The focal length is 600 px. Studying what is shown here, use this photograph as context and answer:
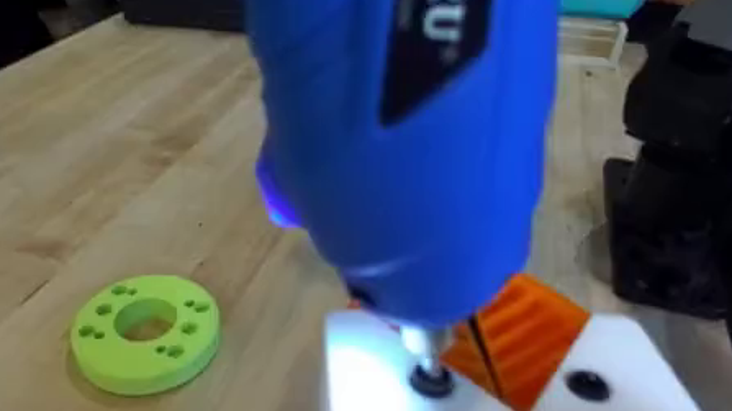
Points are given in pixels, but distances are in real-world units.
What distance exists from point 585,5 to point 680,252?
1.412ft

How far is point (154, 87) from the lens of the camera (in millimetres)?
684

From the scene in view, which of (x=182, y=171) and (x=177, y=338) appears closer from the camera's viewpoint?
(x=177, y=338)

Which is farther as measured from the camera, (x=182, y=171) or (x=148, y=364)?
(x=182, y=171)

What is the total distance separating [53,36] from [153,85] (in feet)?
6.337

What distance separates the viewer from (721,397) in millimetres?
371

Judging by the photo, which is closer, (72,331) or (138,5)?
(72,331)

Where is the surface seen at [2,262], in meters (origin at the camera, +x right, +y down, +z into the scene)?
(-0.267, 0.042, 0.413)

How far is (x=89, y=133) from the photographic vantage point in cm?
58.3

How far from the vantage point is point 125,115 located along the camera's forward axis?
24.50 inches

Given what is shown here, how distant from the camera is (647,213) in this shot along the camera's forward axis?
47.1 centimetres

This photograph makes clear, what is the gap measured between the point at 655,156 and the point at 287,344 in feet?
0.982

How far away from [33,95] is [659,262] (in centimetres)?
64.1

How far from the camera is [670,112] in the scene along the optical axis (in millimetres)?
425

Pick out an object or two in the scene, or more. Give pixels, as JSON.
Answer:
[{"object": "holder", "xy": [382, 408]}]

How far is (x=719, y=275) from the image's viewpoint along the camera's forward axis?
447 mm

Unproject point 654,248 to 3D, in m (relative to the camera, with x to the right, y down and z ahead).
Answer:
(0.210, 0.032, 0.462)

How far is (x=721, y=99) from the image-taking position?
40.8 cm
